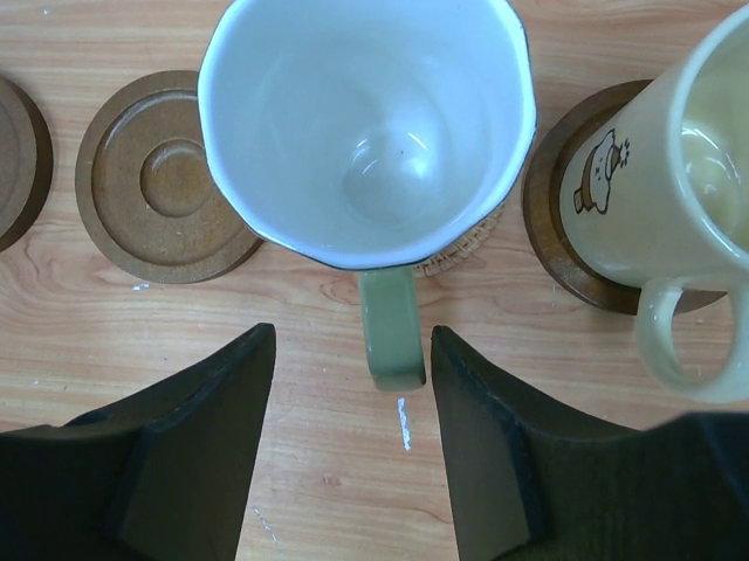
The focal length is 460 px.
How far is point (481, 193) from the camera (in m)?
0.11
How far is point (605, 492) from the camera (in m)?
0.05
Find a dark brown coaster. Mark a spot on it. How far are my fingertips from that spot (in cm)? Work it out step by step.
Where the fingertips would meet: pixel (351, 337), depth: about 14.9 cm
Dark brown coaster: pixel (157, 215), depth: about 23.3 cm
Ahead = object depth - fingertip depth = 23.3 - 14.9 = 8.4 cm
Right of the fingertips: about -10.3 cm
Down from the fingertips: about -5.1 cm
Distance = sqrt(ahead^2 + right^2 + down^2) = sqrt(8.4^2 + (-10.3)^2 + (-5.1)^2) = 14.2 cm
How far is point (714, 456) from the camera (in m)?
0.03
